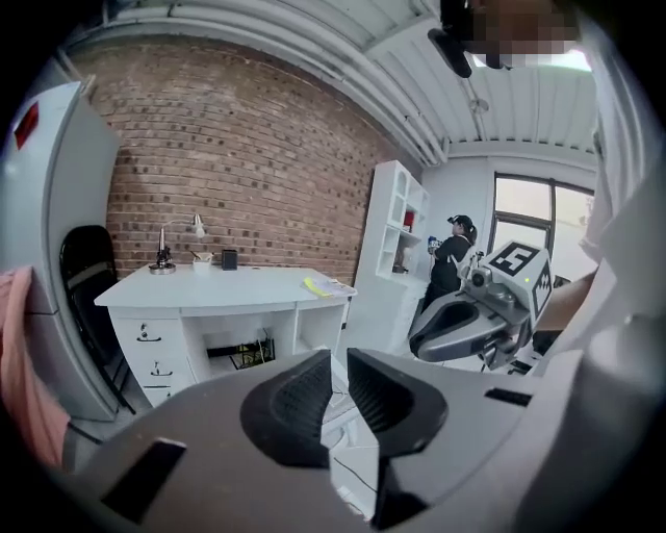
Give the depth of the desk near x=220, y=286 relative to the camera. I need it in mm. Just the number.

636

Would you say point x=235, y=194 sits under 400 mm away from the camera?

nope

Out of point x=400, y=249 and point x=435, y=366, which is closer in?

point x=435, y=366

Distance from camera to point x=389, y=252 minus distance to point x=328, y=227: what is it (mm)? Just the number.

247

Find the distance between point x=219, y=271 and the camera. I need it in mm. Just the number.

819

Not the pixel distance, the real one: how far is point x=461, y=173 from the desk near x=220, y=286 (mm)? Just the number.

3157

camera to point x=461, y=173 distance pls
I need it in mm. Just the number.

1818

